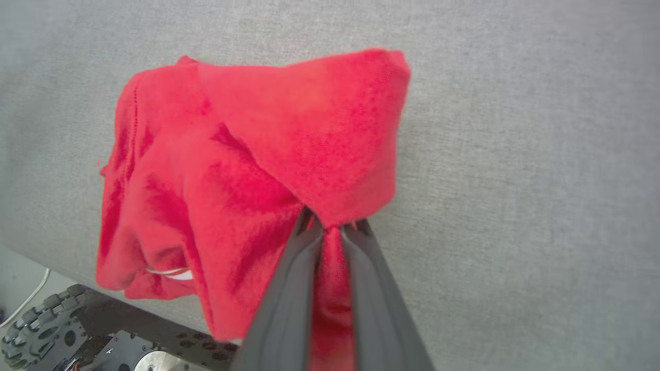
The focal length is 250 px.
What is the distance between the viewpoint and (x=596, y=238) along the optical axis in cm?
14.8

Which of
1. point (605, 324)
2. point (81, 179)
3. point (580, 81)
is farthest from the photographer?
point (81, 179)

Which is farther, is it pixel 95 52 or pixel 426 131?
pixel 95 52

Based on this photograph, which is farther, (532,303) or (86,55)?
(86,55)

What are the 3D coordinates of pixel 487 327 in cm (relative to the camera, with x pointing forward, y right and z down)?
(15.1, 9.7, 8.9)

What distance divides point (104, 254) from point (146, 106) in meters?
0.104

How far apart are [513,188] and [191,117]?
21.1cm

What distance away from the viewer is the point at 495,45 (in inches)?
7.09

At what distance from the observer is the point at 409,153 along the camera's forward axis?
0.566 feet

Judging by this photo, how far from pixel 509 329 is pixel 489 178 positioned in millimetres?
94

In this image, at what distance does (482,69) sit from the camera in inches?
6.97

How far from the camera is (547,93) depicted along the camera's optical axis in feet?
0.551

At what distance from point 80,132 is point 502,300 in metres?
0.362

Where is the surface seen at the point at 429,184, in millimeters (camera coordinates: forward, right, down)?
(167, 67, 1)

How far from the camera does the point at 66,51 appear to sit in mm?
245

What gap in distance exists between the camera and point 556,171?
15.8 cm

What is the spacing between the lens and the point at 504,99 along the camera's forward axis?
171 mm
